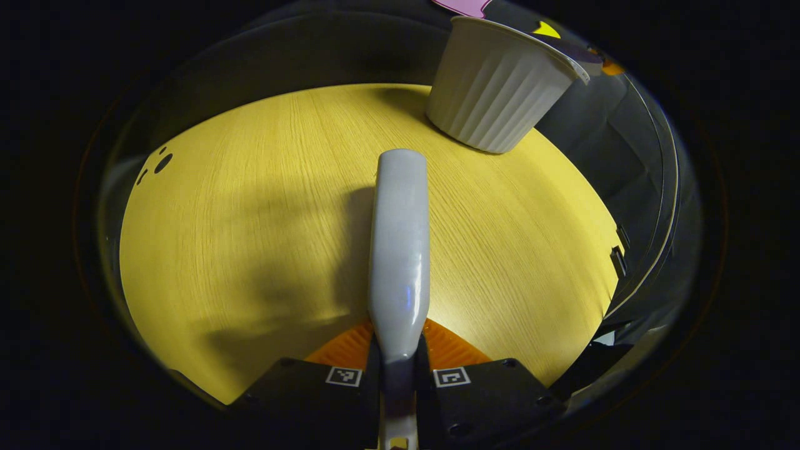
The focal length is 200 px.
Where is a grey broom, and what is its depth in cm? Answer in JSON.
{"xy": [400, 244], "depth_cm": 11.2}
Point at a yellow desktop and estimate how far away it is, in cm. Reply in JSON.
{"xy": [250, 219], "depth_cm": 14.1}
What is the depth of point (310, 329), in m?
0.116
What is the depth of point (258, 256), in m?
0.130
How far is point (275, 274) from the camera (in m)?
0.128
